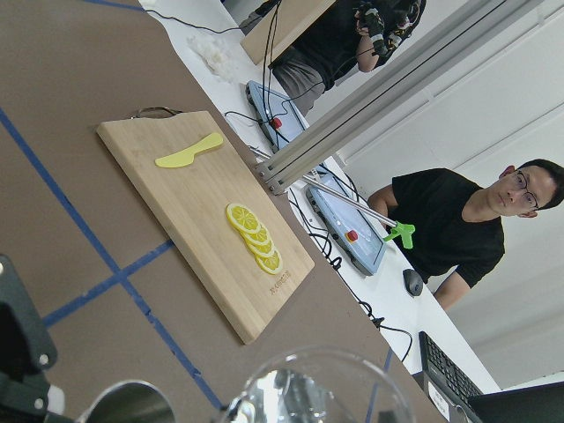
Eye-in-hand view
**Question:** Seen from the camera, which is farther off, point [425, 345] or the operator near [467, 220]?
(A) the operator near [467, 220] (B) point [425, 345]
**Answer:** A

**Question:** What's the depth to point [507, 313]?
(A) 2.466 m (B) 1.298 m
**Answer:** A

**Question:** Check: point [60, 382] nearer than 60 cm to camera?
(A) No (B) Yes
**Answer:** B

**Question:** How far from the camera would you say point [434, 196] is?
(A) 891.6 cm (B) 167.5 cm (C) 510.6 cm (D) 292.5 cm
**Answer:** B

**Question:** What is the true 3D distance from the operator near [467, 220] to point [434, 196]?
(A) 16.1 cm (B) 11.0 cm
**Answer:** A

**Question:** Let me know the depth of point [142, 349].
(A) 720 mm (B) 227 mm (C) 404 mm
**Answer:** C

